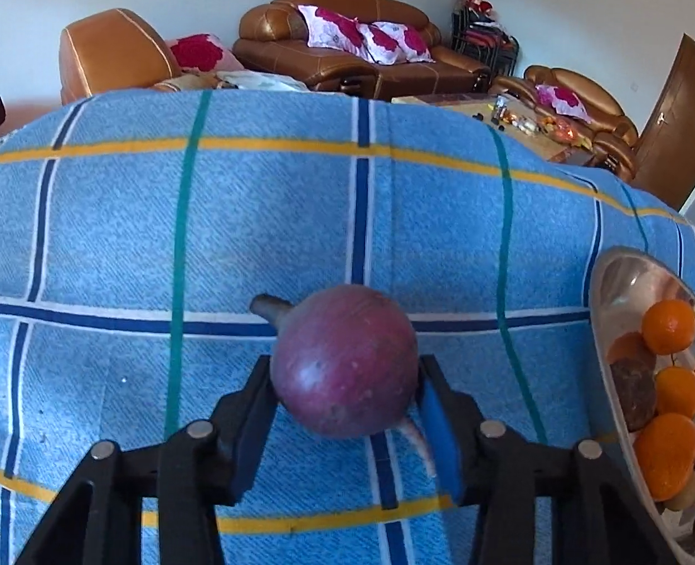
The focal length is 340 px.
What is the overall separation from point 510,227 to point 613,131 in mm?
3555

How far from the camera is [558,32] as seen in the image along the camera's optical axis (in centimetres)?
242.1

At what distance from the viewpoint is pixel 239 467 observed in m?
0.069

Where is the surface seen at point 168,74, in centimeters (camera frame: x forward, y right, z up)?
(71.9, -49.6, 57.4)

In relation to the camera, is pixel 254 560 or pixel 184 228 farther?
pixel 184 228

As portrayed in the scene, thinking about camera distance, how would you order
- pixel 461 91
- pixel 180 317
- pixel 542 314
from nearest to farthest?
pixel 180 317 < pixel 542 314 < pixel 461 91

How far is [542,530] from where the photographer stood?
0.097 m

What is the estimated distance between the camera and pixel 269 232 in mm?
140

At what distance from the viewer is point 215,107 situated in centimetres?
13.8

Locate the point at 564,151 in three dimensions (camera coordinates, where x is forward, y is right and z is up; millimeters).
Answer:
(1407, 1125, 672)

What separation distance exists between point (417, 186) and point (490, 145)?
5.7 cm

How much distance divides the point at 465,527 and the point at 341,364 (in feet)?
0.278

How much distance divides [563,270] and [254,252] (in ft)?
0.566

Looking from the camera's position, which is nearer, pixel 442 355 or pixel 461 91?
pixel 442 355

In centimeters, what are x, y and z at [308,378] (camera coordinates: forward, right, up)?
(8.7, -1.0, -2.5)

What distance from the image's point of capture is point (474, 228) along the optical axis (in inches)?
6.28

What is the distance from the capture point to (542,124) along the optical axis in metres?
1.495

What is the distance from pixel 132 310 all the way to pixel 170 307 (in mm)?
18

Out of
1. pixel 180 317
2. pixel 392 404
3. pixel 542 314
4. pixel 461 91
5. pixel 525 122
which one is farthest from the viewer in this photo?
pixel 461 91

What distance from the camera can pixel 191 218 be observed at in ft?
0.434

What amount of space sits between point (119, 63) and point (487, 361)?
106.7 cm

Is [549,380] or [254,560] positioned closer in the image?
[254,560]

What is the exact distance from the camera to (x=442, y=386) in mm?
94
